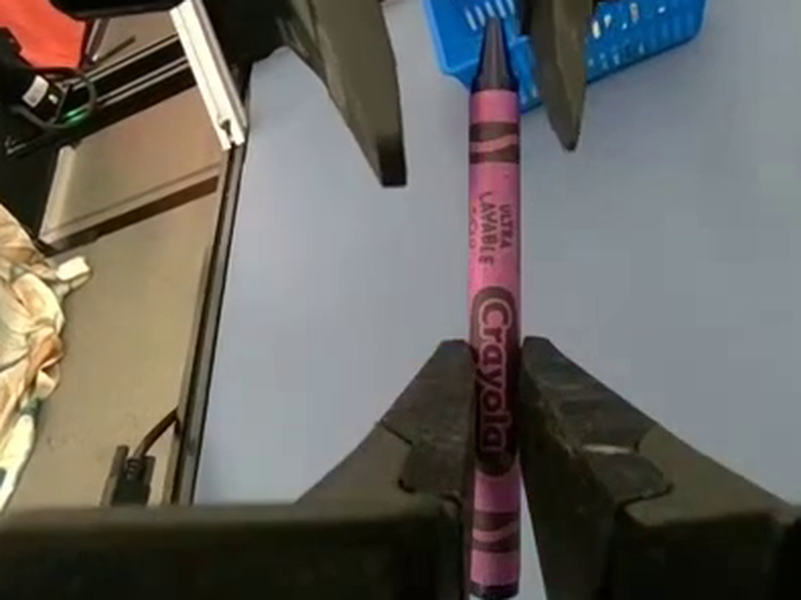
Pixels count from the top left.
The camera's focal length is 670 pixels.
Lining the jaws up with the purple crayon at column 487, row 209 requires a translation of 2 mm left and 28 mm up.
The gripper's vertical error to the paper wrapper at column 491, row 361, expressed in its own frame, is 6 mm up.
